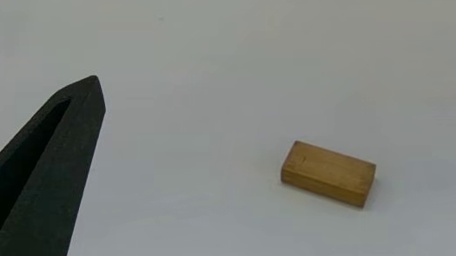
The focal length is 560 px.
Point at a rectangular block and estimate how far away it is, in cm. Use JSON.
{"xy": [328, 173], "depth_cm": 35.5}
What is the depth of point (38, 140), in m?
0.100
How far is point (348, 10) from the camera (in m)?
0.522
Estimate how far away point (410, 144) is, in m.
0.403
